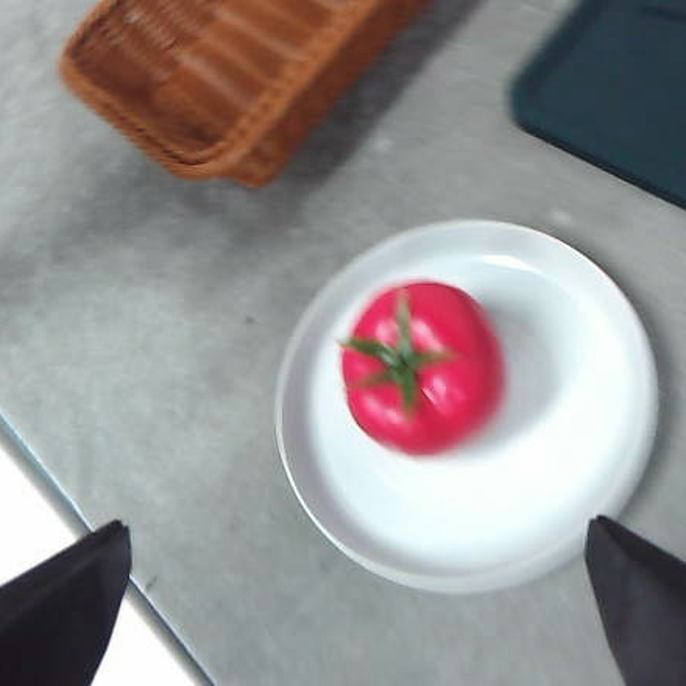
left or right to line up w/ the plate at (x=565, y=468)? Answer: Right.
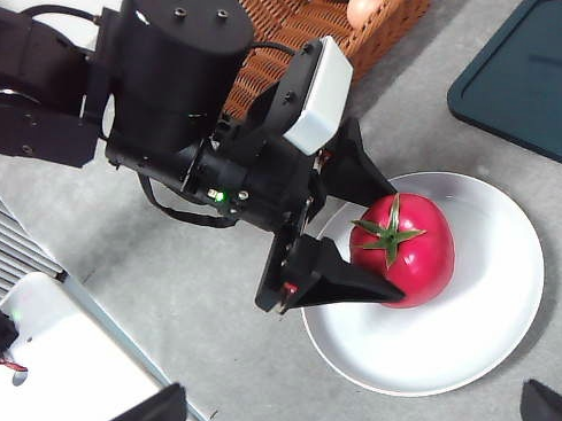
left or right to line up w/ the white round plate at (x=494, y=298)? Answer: Right.
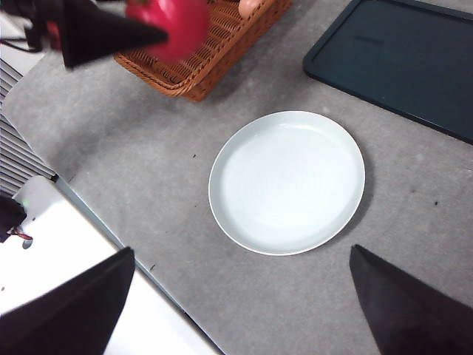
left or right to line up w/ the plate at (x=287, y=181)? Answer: Right.
